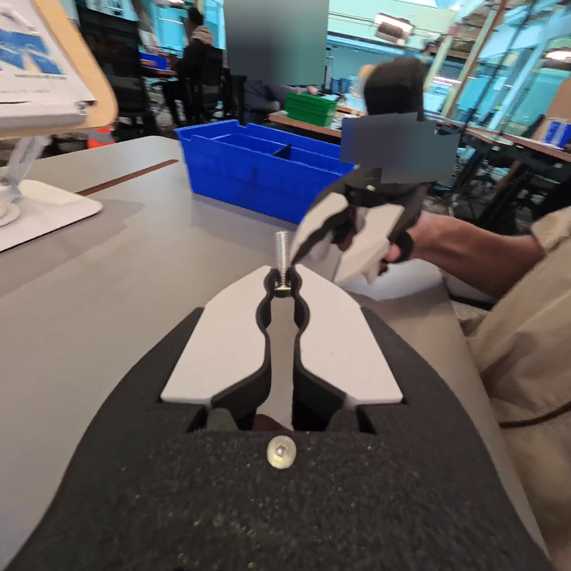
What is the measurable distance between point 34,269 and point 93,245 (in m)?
0.062

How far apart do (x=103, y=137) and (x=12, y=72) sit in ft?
5.382

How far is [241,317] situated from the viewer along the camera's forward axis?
0.090 meters

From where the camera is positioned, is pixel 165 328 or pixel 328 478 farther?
pixel 165 328

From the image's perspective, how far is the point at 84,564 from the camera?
1.43 inches

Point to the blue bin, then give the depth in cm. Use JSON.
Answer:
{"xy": [262, 179], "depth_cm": 39.2}

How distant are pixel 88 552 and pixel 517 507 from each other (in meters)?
0.259

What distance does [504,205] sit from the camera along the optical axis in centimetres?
246.1

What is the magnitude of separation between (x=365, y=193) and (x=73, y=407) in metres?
0.295

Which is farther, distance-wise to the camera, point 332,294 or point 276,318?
point 276,318

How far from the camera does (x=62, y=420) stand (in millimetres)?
162

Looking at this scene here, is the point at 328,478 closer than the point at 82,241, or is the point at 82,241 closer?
the point at 328,478

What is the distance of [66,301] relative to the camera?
233 mm

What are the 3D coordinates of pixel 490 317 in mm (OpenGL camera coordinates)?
(245, -39, -287)

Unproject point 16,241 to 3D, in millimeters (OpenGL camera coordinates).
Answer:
(-311, 51, -278)

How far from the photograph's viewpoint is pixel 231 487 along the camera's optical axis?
4.4cm

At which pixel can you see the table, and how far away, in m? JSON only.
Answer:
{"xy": [92, 309], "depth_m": 0.231}

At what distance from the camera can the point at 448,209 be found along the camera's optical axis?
281.4 centimetres

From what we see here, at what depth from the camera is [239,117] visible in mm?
2019
